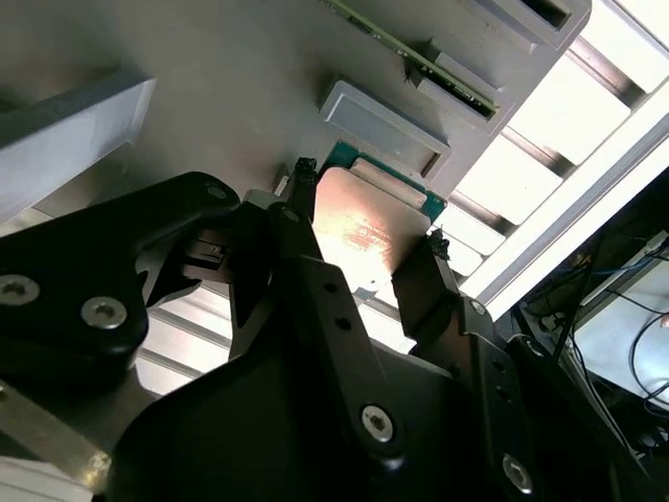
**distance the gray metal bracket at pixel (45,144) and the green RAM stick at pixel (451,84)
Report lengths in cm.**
13.6

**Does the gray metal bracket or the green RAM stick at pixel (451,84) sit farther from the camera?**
green RAM stick

